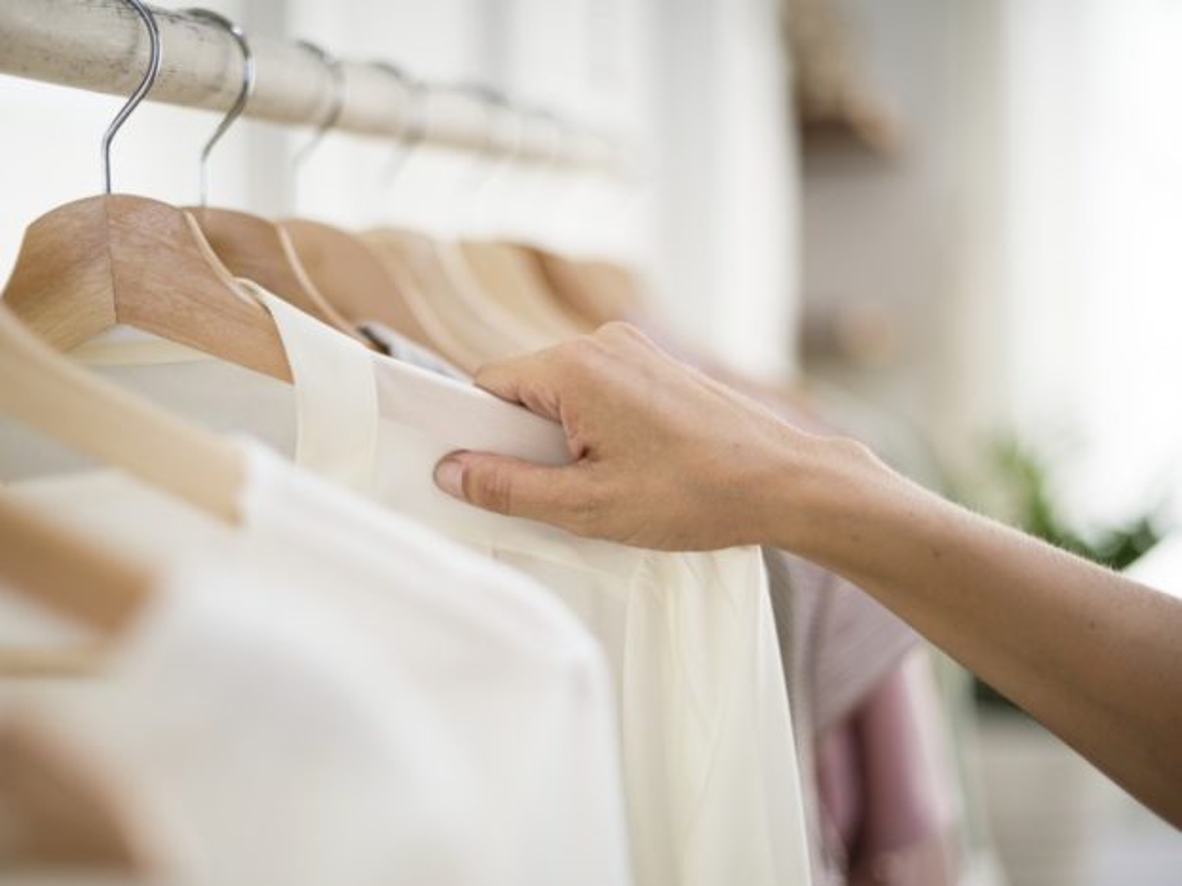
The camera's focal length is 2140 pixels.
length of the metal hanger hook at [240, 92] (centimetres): 9.7
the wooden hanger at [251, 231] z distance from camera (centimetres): 110.6
